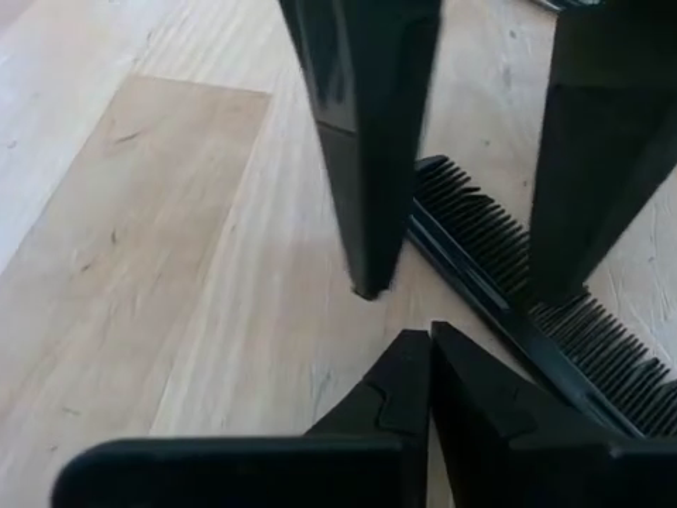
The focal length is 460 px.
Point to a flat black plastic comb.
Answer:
(546, 311)

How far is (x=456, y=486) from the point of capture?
0.268ft

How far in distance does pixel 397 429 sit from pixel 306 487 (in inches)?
1.01

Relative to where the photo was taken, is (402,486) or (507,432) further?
(507,432)

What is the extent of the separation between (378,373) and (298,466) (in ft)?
0.14

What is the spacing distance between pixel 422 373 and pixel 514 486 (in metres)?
0.03

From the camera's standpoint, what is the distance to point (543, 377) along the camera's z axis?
0.360ft

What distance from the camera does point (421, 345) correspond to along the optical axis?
90 millimetres

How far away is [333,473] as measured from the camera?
1.40 inches

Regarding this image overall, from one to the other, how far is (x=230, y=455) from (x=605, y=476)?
0.097ft

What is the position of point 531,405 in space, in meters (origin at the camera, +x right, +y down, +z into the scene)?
(0.028, 0.022, 0.063)

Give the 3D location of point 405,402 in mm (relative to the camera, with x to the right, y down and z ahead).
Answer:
(10, 22, 66)

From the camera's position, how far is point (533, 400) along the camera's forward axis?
0.213 ft

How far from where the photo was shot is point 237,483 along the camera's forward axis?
0.121ft

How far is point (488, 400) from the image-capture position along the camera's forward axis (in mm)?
66

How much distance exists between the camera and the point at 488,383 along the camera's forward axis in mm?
72
